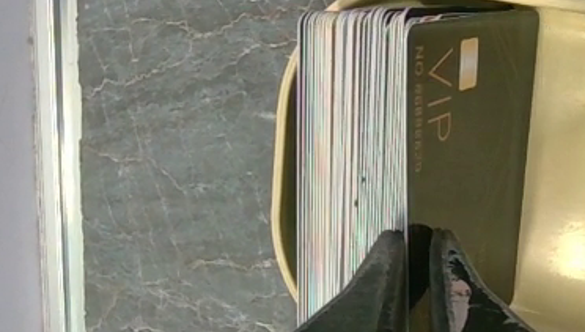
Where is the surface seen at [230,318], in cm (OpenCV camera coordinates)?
(-2.2, 5.8, 26.7)

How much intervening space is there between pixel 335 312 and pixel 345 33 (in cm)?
6.2

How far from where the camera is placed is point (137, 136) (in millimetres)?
270

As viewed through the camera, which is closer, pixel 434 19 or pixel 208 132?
pixel 434 19

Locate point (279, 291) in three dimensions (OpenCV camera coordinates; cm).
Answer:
(-0.4, 4.5, 25.1)

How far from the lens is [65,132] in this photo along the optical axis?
0.293 meters

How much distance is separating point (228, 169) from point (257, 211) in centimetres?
1.8

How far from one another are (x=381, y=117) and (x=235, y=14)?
0.110 m

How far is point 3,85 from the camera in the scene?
0.349 meters

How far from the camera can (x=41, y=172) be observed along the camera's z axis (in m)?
0.368

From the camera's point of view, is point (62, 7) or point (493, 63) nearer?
point (493, 63)

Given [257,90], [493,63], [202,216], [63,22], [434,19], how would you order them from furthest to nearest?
[63,22], [202,216], [257,90], [493,63], [434,19]

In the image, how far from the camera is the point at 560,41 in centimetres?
17.1

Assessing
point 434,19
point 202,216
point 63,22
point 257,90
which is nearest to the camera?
point 434,19

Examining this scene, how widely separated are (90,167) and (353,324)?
0.216 metres

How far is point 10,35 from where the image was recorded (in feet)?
1.130

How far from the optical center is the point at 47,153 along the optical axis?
32.5cm

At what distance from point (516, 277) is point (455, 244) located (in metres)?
0.076

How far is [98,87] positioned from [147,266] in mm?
72

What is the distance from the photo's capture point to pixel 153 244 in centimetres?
28.0

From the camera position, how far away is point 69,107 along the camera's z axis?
0.287m

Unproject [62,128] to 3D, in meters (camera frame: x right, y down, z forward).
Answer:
(-0.090, -0.015, 0.294)

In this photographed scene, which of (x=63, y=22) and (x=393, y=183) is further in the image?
(x=63, y=22)
